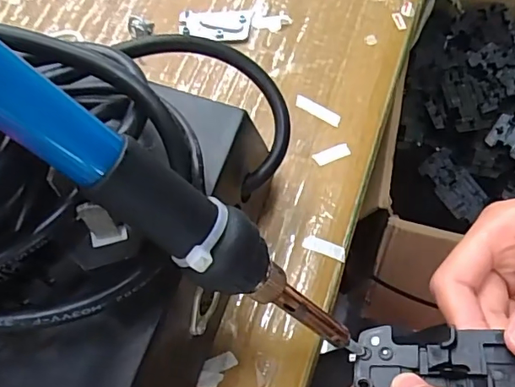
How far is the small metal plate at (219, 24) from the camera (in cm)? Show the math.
Edge pixels: (179, 26), (251, 26)
Actual size ≈ 3.5 cm
Size in the image = 251 - 179 = 72 px
Focal length ≈ 500 px
Distance from the camera = focal length × actual size / size in the image = 500 × 3.5 / 72 = 24.3 cm
